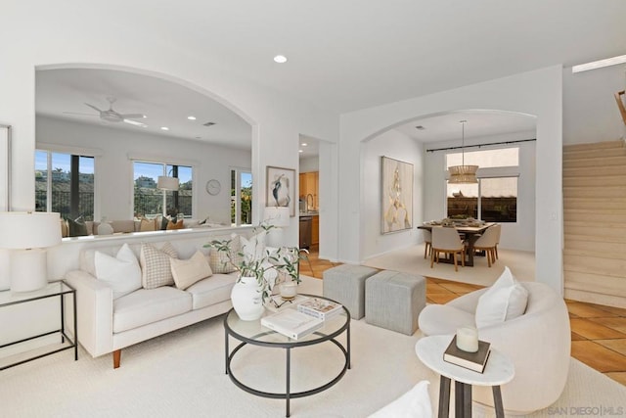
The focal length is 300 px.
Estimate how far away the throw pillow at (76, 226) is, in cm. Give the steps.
Opposite edges: (76, 217), (79, 236)
Physical size ≈ 26.7 cm
Size in pixels = sqrt((79 - 76)^2 + (236 - 217)^2) = 19 px
Depth = focal length * physical size / size in pixels = 300 * 26.7 / 19 = 421.6 cm
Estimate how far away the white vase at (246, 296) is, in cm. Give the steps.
Opposite edges: (247, 276), (247, 321)
Physical size ≈ 31.6 cm
Size in pixels = 321 - 276 = 45 px
Depth = focal length * physical size / size in pixels = 300 * 31.6 / 45 = 210.7 cm
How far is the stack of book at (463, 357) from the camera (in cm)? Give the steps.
Opposite edges: (447, 346), (488, 360)
Physical size ≈ 18.5 cm
Size in pixels = sqrt((488 - 447)^2 + (360 - 346)^2) = 43 px
Depth = focal length * physical size / size in pixels = 300 * 18.5 / 43 = 129.1 cm
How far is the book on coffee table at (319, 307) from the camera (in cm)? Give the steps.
Opposite edges: (300, 301), (342, 312)
Physical size ≈ 32.5 cm
Size in pixels = sqrt((342 - 300)^2 + (312 - 301)^2) = 43 px
Depth = focal length * physical size / size in pixels = 300 * 32.5 / 43 = 226.7 cm
